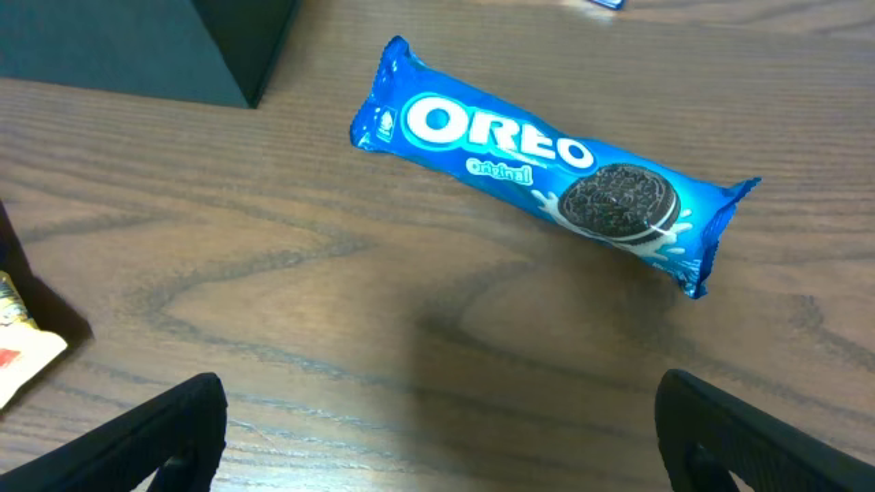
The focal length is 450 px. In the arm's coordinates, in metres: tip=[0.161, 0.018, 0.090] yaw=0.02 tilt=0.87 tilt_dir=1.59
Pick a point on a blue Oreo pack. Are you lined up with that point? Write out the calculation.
Blue Oreo pack: pixel (548, 156)
Where the gripper would land if lowered vertically: (434, 429)
Error right in the picture ≈ 0.049 m
Error up in the picture ≈ 0.107 m
Picture right, in the arm's axes = (cos(yaw), sin(yaw)) = (cos(0.02), sin(0.02)) = (1.000, 0.020)
Picture up, in the arm's axes = (-sin(yaw), cos(yaw)) = (-0.020, 1.000)
Move = error right · picture right + error up · picture up = 0.049 · (1.000, 0.020) + 0.107 · (-0.020, 1.000) = (0.047, 0.108) m
Goal = tip + move = (0.161, 0.018) + (0.047, 0.108) = (0.208, 0.126) m
Length of the move = √(0.047² + 0.108²) = 0.118 m
Lined up (within 0.02 m)? 0.118 ≥ 0.02, so no
